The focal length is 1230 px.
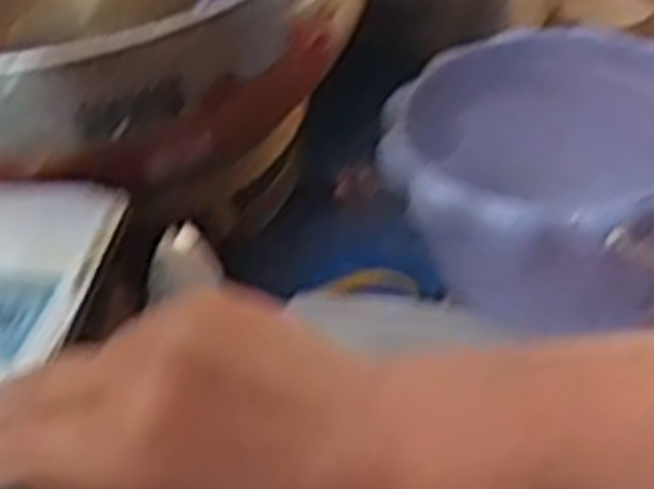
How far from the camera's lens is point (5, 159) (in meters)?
0.515

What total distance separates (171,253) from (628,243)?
8.22 inches

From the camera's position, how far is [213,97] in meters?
0.528

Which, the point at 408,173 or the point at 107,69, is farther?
the point at 408,173

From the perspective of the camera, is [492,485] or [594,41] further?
[594,41]

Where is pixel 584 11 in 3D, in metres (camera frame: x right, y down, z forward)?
(0.183, -0.166, 0.869)

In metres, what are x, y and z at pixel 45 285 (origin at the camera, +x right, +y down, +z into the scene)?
(-0.107, 0.016, 0.463)

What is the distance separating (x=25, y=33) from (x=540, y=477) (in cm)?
37.6

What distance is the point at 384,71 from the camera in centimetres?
79.8

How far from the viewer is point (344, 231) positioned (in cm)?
72.0

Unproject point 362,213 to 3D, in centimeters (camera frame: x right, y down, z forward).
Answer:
(2.0, -1.8, 70.8)

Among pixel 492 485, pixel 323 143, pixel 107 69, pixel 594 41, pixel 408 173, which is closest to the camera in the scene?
pixel 492 485

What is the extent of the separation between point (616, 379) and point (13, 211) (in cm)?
26.4

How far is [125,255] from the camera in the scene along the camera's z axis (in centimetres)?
53.3

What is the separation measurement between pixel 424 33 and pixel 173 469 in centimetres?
47.0

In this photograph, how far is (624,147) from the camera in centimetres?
59.2

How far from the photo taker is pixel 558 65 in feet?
1.987

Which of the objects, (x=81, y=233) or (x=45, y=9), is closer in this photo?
(x=81, y=233)

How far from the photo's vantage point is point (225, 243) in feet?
2.128

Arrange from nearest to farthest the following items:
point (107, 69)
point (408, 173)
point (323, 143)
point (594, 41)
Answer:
point (107, 69) < point (408, 173) < point (594, 41) < point (323, 143)

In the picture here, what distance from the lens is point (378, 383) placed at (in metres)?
0.380

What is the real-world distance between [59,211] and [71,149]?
0.028 m

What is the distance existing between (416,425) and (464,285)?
20.2 centimetres
